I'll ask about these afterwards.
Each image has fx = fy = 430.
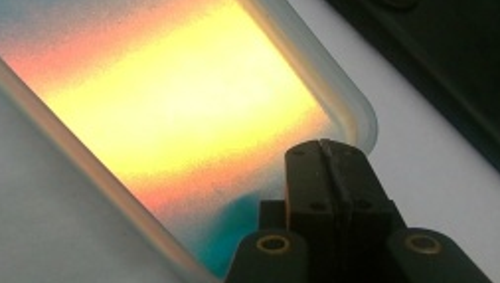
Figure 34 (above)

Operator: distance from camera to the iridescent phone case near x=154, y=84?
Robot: 114 mm.
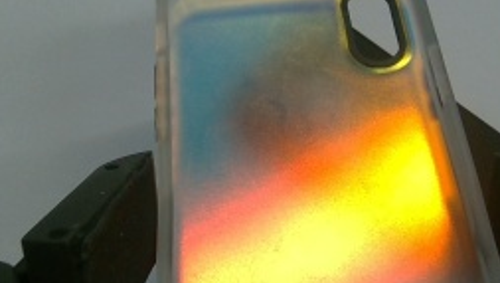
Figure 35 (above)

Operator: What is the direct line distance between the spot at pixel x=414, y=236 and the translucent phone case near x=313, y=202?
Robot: 21 mm.
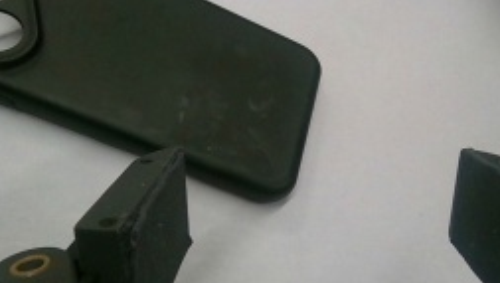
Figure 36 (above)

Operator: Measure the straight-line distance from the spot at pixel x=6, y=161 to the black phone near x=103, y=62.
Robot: 46 mm.
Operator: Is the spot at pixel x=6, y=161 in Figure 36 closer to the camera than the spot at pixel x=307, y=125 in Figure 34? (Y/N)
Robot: N.
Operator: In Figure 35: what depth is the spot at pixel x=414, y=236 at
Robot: 81 mm.
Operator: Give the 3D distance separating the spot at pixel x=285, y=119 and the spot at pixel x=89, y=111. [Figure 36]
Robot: 72 mm.
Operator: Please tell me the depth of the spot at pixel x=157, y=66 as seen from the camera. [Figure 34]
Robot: 115 mm.
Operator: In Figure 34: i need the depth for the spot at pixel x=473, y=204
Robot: 149 mm.
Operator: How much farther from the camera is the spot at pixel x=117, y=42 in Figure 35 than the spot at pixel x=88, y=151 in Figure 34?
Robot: 81 mm.
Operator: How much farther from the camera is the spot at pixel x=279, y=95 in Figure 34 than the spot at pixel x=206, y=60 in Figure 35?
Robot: 25 mm.
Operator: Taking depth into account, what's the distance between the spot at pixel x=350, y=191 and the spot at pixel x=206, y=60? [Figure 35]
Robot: 44 mm.
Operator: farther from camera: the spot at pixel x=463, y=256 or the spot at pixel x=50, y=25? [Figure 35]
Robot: The spot at pixel x=50, y=25.
